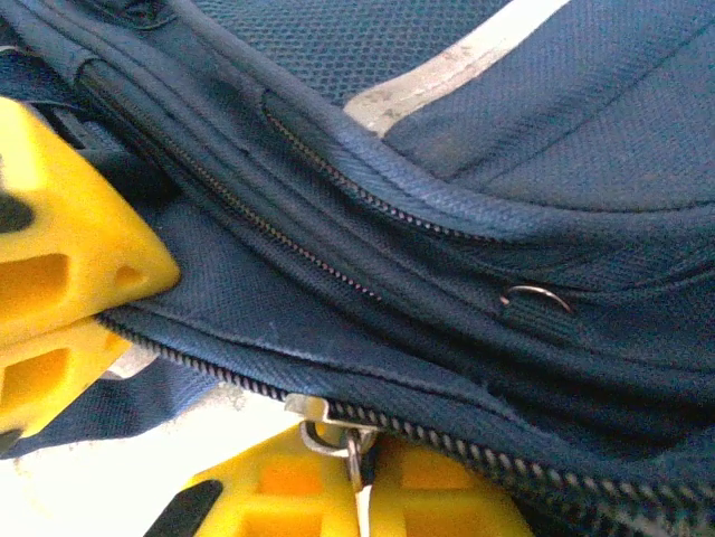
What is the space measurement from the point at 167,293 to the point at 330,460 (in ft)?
0.148

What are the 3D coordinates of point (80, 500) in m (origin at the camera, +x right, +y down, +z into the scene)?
(-0.097, 0.081, 0.150)

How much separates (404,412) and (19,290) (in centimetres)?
6.0

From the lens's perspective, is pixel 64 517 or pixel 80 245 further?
pixel 64 517

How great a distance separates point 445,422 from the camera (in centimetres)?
6.6

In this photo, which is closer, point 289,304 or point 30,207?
point 30,207

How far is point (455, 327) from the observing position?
0.285 ft

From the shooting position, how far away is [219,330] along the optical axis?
0.262 ft

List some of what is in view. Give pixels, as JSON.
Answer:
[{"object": "bag", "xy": [536, 168]}]

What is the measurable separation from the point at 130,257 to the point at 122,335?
0.66 inches

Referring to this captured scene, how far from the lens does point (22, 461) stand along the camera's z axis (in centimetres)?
15.9

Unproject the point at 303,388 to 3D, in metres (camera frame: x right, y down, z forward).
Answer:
(-0.009, 0.020, 0.072)

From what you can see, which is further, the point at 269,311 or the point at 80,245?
the point at 269,311

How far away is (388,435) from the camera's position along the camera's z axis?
7.8 cm

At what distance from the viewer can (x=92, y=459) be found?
0.155 metres

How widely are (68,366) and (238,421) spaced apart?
81 millimetres

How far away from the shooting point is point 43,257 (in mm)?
66

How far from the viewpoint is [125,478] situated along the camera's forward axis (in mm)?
151
